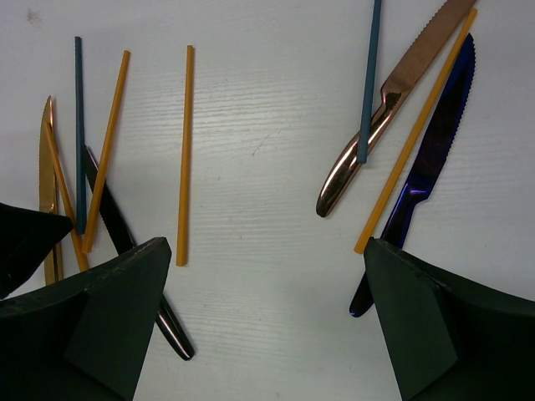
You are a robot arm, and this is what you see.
In a mirror-image copy of this picture, where would the dark blue knife at (426, 159) be relative to the lone orange stick at (185, 150): right or left?
left

Sliding the blue stick at (369, 75) straight sideways in the image until it meets the lone orange stick at (185, 150), which direction would it travel: left or right?
left

